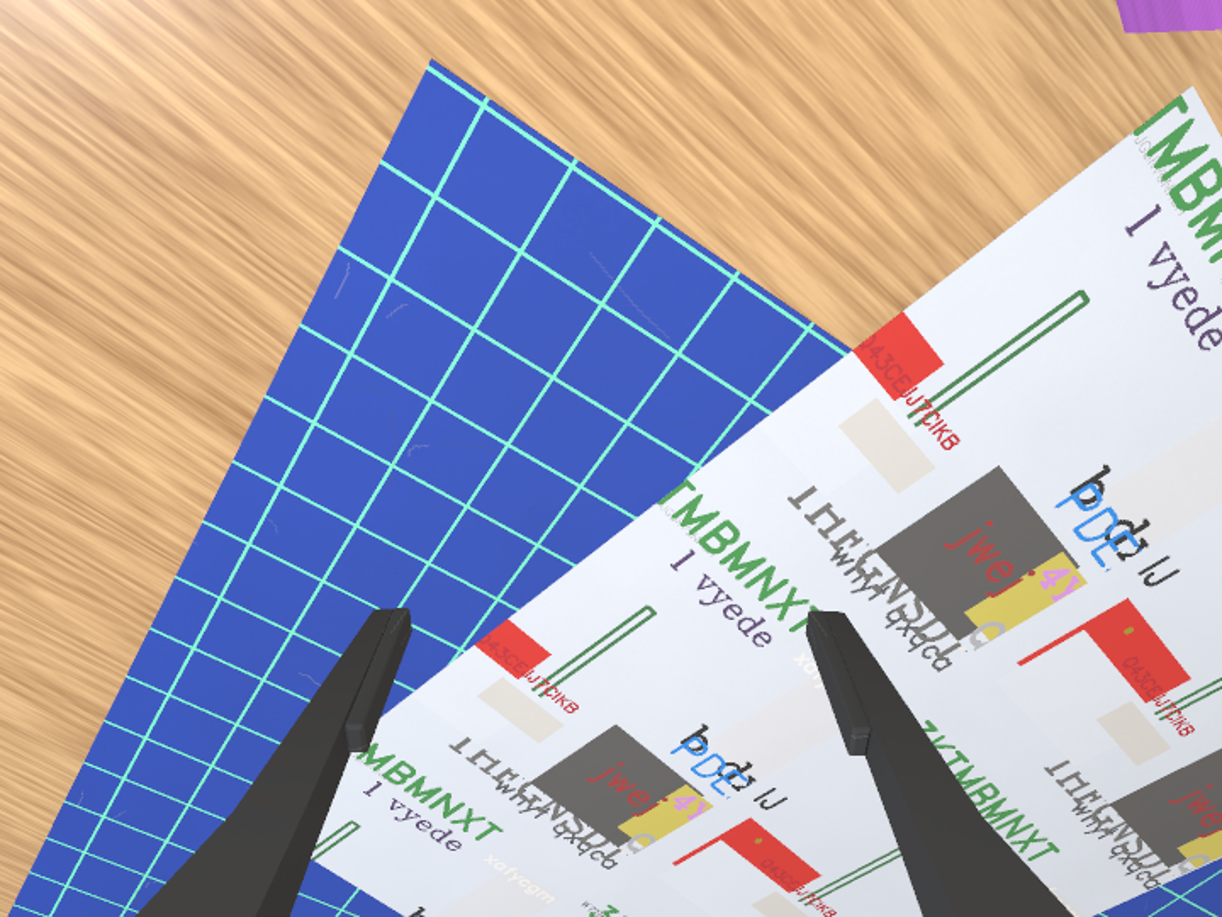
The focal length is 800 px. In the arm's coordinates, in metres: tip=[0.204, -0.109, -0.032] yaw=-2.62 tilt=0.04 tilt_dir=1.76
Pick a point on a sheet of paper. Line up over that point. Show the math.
Sheet of paper: at (954, 552)
Spot straight below the gripper: (613, 446)
Gap right in the picture ≈ 0.083 m
Gap up in the picture ≈ -0.028 m
Picture right, in the arm's axes = (cos(yaw), sin(yaw)) = (cos(-2.62), sin(-2.62)) = (-0.867, -0.498)
Picture up, in the arm's axes = (-sin(yaw), cos(yaw)) = (0.498, -0.867)
Move = gap right × picture right + gap up × picture up = 0.083 × (-0.867, -0.498) + (-0.028) × (0.498, -0.867) = (-0.086, -0.017) m
New position = tip + move = (0.204, -0.109) + (-0.086, -0.017) = (0.118, -0.126) m
Distance to move = √((-0.086)² + (-0.017)²) = 0.088 m
Lined up already (within 0.02 m)? 0.088 ≥ 0.02, so no
